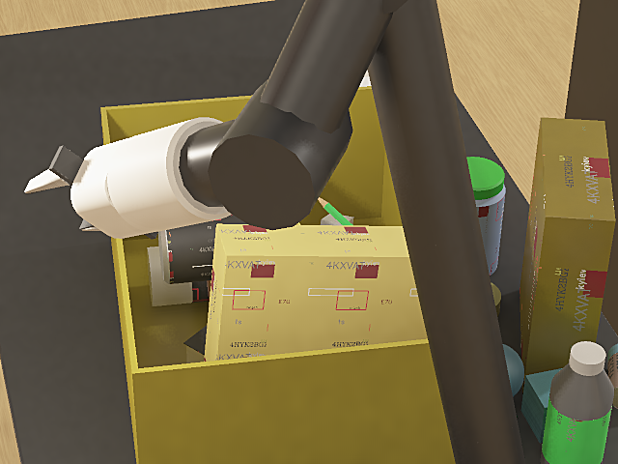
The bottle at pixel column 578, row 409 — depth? 1.4 m
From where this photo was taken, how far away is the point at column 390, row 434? 1.4 m
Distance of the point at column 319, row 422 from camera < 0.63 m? no
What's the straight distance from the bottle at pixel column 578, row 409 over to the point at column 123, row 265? 0.4 m
